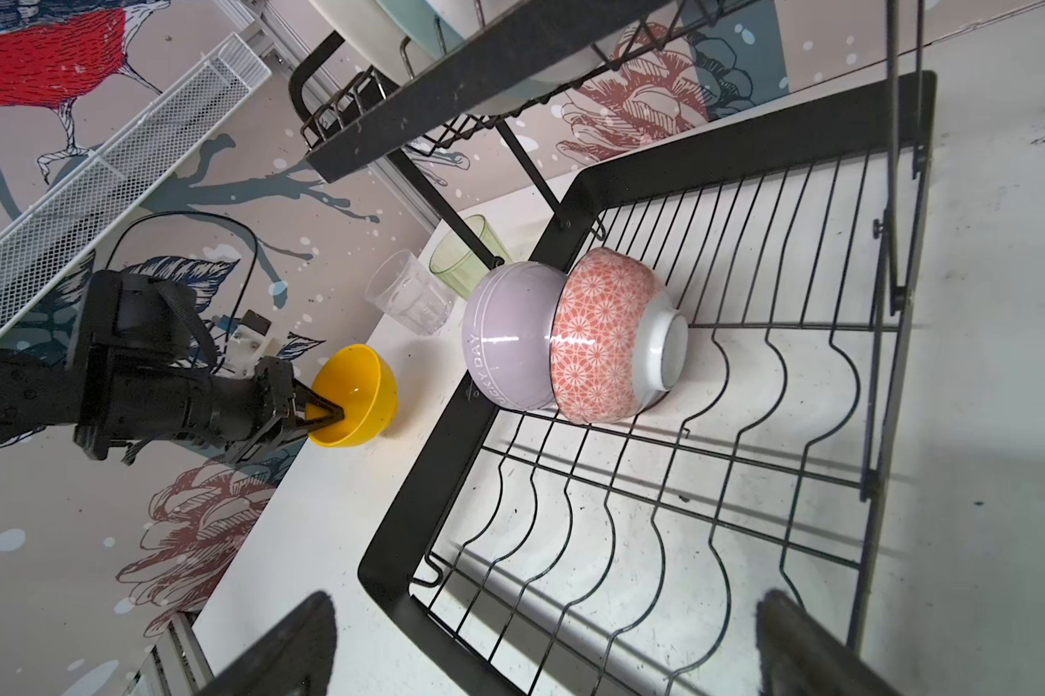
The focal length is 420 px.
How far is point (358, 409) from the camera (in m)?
0.51
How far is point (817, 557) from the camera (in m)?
0.21
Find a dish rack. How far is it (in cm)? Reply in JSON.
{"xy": [575, 557], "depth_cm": 28.7}
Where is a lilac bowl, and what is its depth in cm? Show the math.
Pixel: (517, 293)
Edge pixels: (502, 406), (519, 262)
Size in pixels = sqrt((519 - 502)**2 + (406 - 262)**2) = 145 px
Actual size ~ 10.1 cm
Depth = focal length * actual size / size in pixels = 420 * 10.1 / 145 = 29.3 cm
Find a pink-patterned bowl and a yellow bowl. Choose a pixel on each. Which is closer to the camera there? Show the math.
Pink-patterned bowl: pixel (617, 351), depth ~ 24.1 cm
Yellow bowl: pixel (354, 380), depth ~ 51.6 cm
Comparison: 24.1 < 51.6
Answer: pink-patterned bowl
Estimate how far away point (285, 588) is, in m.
0.48
